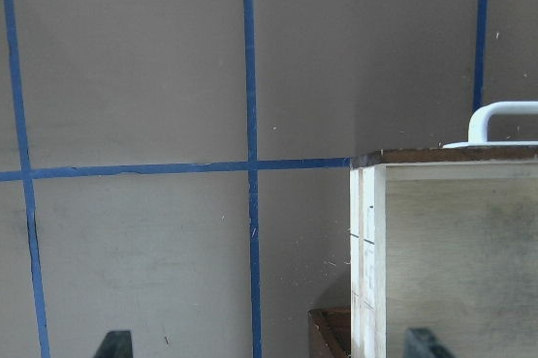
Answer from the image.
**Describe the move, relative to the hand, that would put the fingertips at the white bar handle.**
right: 165 millimeters, then up: 74 millimeters, then forward: 202 millimeters

